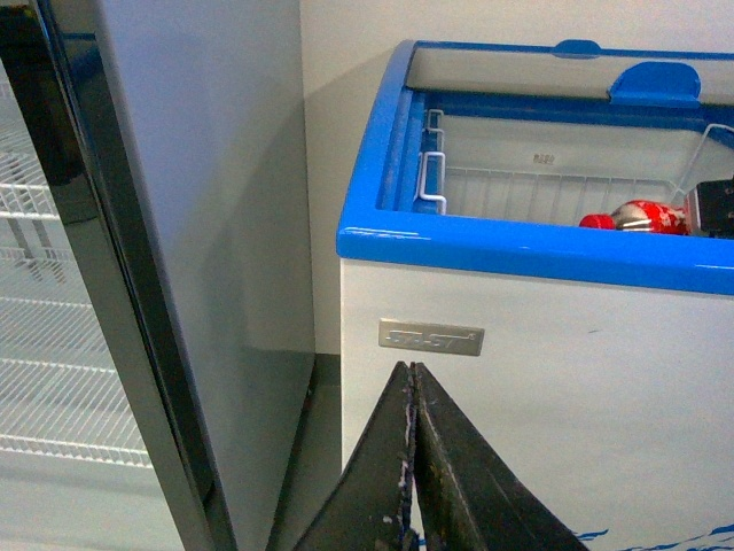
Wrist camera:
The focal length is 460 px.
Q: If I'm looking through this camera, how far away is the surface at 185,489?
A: around 49.4cm
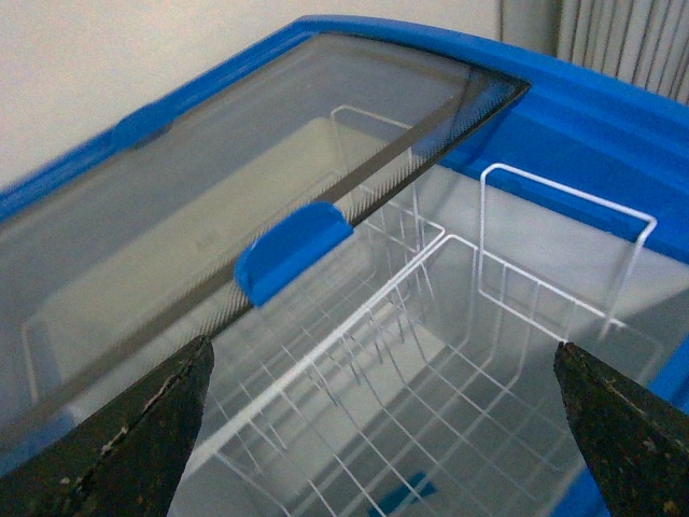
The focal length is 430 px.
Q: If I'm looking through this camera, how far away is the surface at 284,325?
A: around 66.4cm
